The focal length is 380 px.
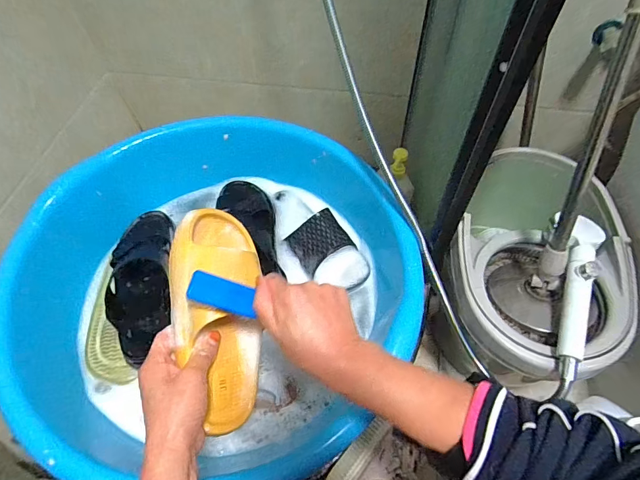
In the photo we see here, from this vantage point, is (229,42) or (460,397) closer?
(460,397)

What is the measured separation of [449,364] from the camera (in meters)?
0.82

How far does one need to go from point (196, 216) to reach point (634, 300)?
684 millimetres

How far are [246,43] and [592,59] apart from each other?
0.73 m

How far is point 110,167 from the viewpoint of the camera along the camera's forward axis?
642 mm

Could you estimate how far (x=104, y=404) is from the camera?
21.11 inches

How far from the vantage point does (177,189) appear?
2.427 ft

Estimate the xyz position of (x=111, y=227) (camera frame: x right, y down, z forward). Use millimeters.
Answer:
(-370, -22, 671)

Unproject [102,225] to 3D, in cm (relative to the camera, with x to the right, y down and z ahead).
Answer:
(-37.7, -2.6, 65.5)

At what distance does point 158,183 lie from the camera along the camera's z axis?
2.338 feet

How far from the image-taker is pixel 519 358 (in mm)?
566

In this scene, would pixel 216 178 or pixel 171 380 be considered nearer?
pixel 171 380

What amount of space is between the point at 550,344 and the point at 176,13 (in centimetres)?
100.1

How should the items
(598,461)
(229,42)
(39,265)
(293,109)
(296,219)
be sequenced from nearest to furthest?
(598,461), (39,265), (296,219), (229,42), (293,109)

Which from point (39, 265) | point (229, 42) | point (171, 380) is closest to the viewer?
point (171, 380)

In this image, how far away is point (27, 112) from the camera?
2.600 feet

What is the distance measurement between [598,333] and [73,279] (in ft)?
2.77

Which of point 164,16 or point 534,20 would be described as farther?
point 164,16

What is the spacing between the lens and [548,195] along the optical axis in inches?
30.85

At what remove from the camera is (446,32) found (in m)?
0.68

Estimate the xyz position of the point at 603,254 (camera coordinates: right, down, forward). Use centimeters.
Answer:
(49.0, 2.6, 65.4)

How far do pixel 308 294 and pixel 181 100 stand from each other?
899 millimetres

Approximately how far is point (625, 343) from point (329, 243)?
481 millimetres
